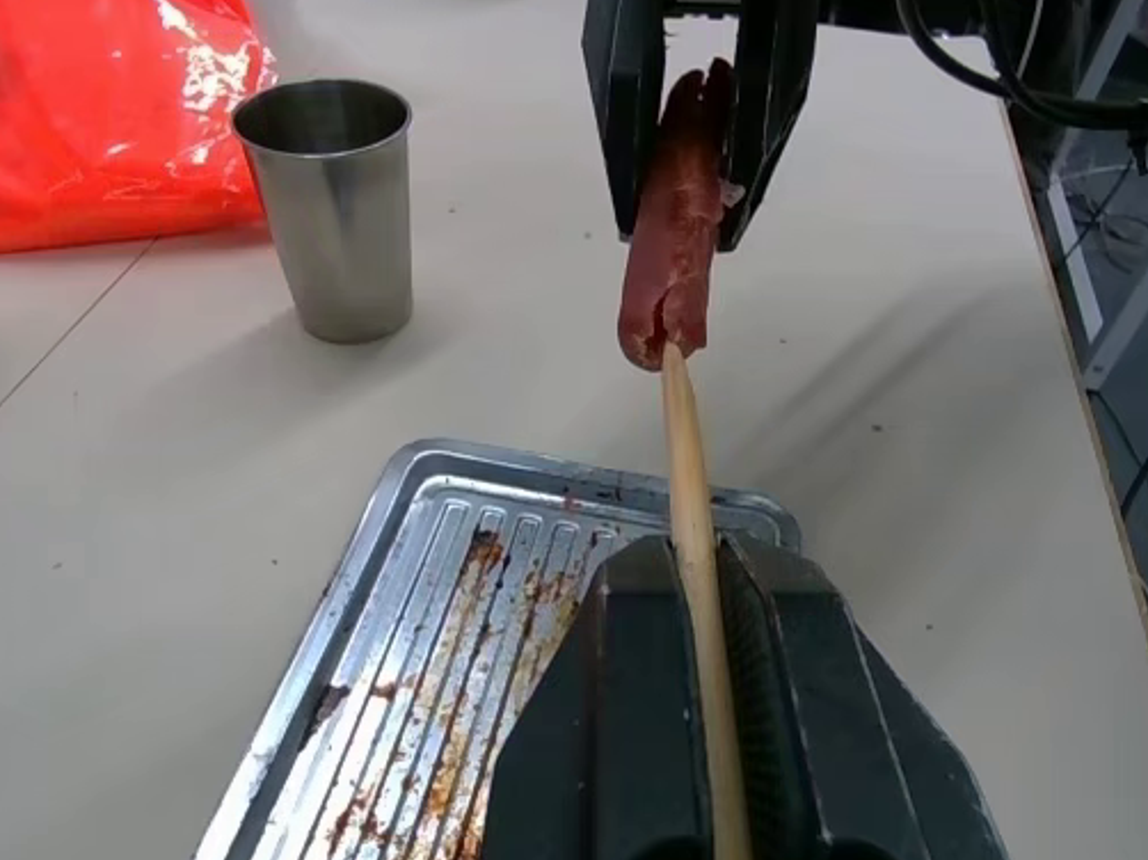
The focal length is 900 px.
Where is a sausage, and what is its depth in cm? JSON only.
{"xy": [675, 229], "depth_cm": 15.0}
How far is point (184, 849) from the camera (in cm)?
22.1
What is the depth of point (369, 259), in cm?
33.2
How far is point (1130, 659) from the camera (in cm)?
28.1
